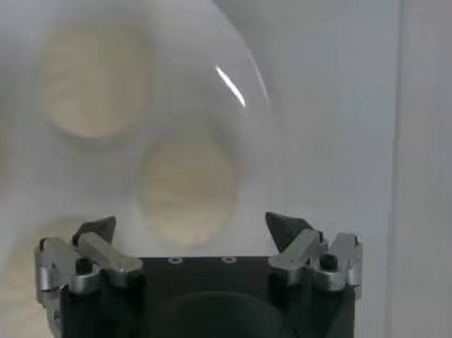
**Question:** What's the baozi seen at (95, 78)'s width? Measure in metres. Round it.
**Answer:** 0.08 metres

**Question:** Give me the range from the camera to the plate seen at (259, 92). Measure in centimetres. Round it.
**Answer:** 30 centimetres

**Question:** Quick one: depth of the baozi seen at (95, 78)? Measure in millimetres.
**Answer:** 268 millimetres

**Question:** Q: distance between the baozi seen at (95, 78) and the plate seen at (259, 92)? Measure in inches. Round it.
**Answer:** 5 inches

